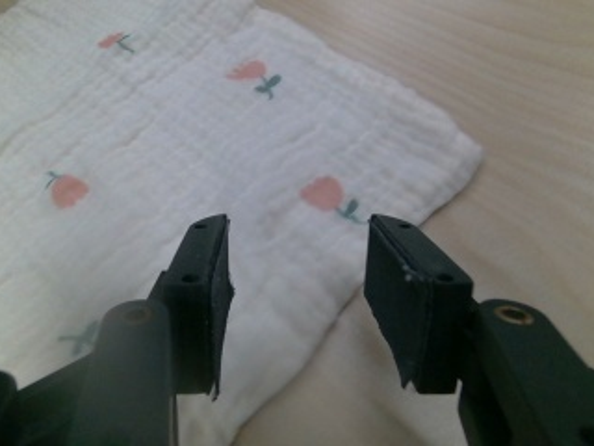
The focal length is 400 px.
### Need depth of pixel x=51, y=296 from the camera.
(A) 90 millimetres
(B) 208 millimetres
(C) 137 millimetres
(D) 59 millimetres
C

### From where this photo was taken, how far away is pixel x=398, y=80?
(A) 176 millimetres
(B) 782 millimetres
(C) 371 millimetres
A

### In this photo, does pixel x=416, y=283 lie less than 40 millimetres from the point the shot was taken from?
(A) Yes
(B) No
B

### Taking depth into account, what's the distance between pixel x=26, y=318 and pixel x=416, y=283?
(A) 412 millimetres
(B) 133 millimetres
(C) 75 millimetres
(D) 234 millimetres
B

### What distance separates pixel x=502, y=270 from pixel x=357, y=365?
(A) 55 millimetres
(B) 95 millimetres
A

